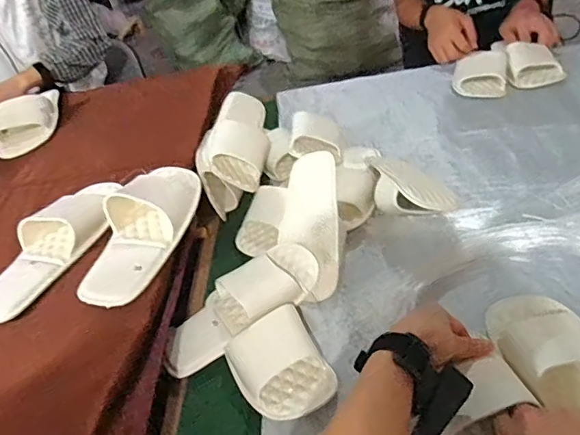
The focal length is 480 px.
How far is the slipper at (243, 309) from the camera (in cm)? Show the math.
Edges: (165, 361), (316, 259)
Real size across the line of sight: about 23.6 cm
Apparent size = sqrt((316 - 165)^2 + (361 - 259)^2) = 182 px
Depth = focal length * real size / apparent size = 480 * 23.6 / 182 = 62.2 cm
